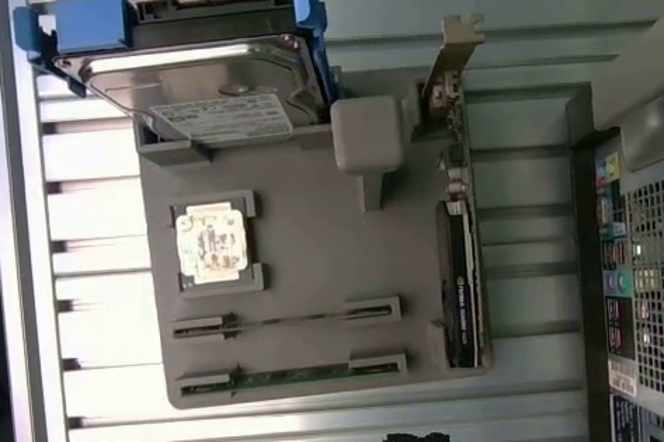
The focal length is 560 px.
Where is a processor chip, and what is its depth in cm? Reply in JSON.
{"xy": [211, 237], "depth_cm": 34.9}
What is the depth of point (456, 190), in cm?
30.0
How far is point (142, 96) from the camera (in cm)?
25.1
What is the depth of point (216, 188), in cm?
36.1
